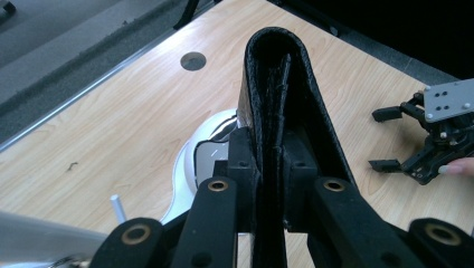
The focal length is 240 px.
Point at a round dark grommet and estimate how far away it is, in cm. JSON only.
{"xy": [192, 61], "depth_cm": 46.5}
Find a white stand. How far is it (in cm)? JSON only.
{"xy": [192, 162], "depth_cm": 26.0}
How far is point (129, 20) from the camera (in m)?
1.39
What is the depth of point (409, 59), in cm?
129.7
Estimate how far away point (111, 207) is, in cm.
33.4
